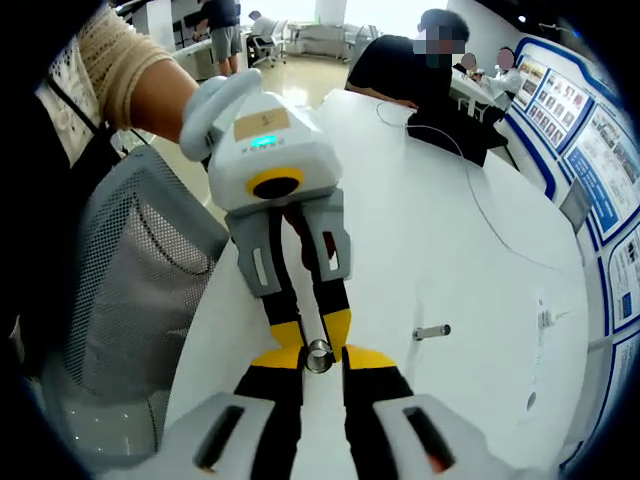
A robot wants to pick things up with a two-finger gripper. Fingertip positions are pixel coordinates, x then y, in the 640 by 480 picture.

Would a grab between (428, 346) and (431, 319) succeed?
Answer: Yes

